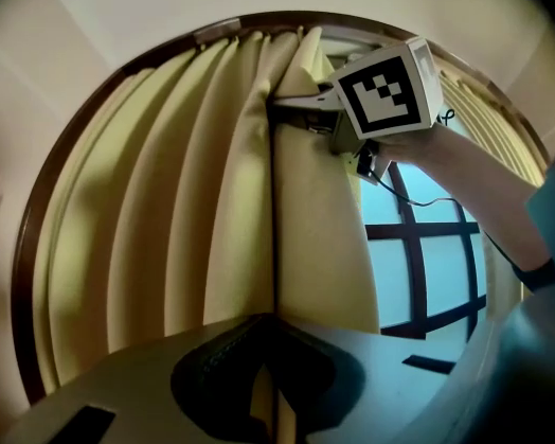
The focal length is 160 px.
1. How far is point 395,199 away from point 395,207 (centimeters)?
2.7
2. camera to point 406,209 distance pls
Use centimeters.
44.7
3. Quick one: depth of point 395,199 (centimeters)?
45.8
4. Where along the depth axis is point 407,236, counting from the camera (centimeters)?
41.7
